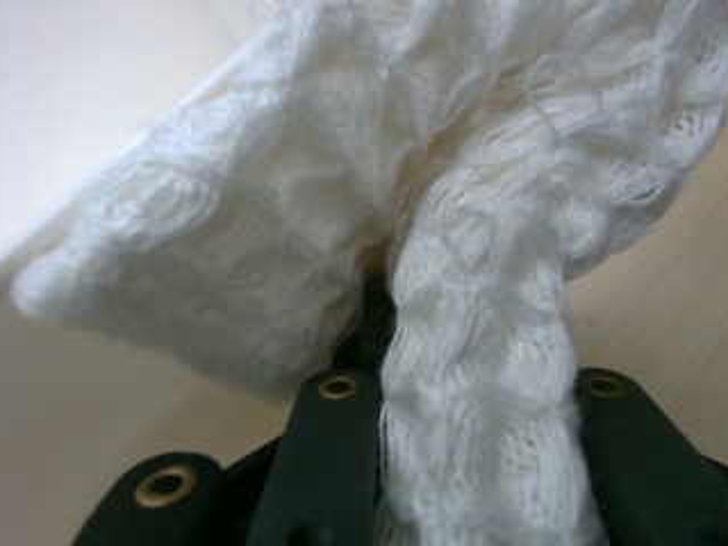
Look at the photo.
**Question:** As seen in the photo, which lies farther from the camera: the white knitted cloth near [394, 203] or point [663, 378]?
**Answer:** Point [663, 378].

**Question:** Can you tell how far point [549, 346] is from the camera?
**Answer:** About 68 millimeters.

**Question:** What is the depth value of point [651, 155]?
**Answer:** About 77 millimeters.

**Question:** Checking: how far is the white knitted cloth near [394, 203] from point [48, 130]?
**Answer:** About 244 millimeters.

